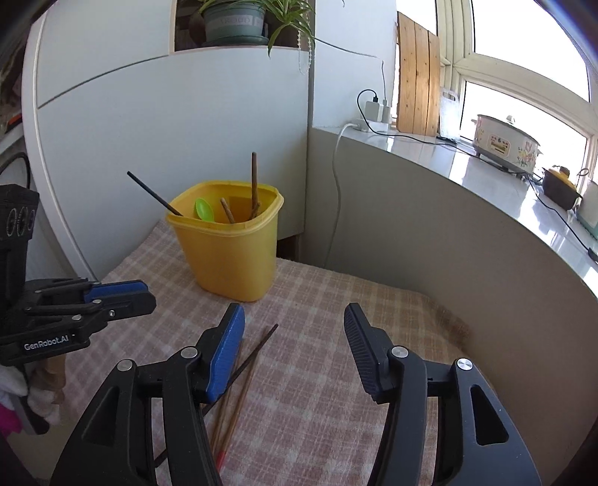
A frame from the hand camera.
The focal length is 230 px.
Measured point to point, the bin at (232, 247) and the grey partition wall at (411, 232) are 283 millimetres apart.
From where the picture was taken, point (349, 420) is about 193 millimetres away.
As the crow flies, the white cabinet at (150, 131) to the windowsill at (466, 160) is 715 millimetres.
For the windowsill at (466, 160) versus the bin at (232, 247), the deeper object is the windowsill.
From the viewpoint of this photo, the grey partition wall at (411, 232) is 349 millimetres away.
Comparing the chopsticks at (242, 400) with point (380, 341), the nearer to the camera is point (380, 341).
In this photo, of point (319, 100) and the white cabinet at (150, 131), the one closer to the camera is the white cabinet at (150, 131).
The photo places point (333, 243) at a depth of 561 millimetres.
